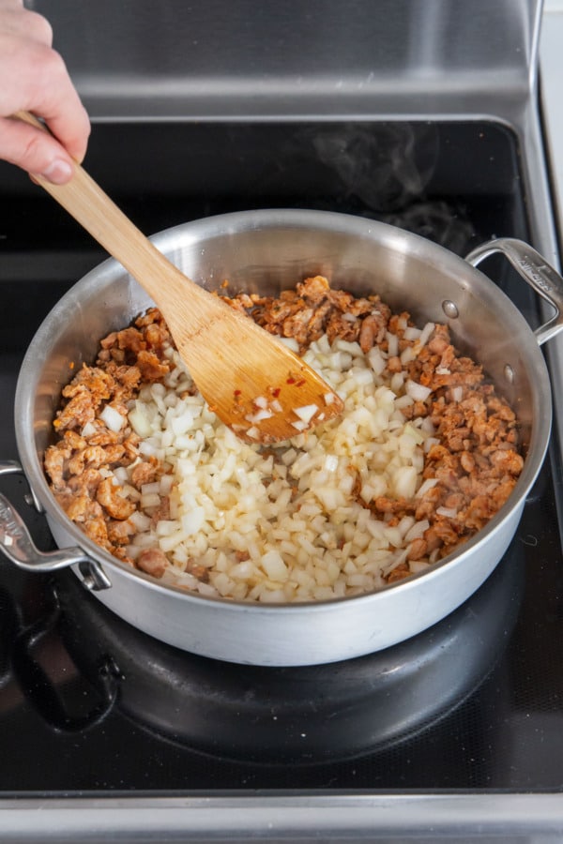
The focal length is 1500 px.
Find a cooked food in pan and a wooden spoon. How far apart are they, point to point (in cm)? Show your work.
Cooked food in pan: at (293, 486), depth ≈ 84.4 cm
Wooden spoon: at (205, 328), depth ≈ 83.8 cm
Difference in the image plane ≈ 10.1 cm
Depth difference = 84.4 − 83.8 = 0.6 cm
Distance = √(difference in the image plane² + depth difference²) = √(10.1² + 0.6²) = 10.1 cm
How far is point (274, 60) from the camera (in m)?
1.01
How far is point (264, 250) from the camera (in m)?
0.90
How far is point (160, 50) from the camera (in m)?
1.00
